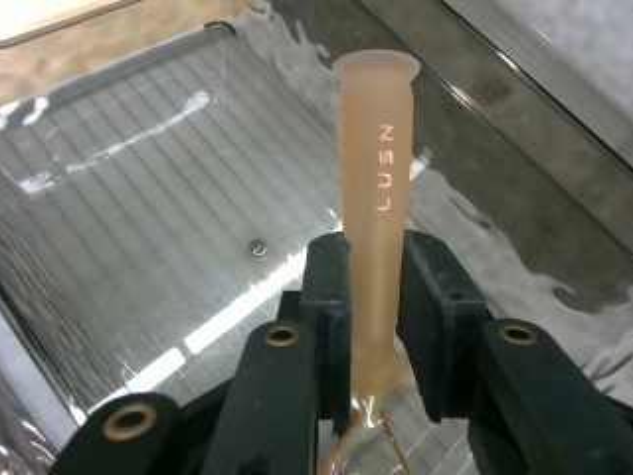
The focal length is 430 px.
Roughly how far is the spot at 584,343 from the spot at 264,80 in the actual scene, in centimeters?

21

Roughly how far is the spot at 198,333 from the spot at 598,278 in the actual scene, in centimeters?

16

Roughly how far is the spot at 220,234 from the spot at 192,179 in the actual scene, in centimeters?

3

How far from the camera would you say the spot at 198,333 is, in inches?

7

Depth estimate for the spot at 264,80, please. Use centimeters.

24

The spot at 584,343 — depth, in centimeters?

17

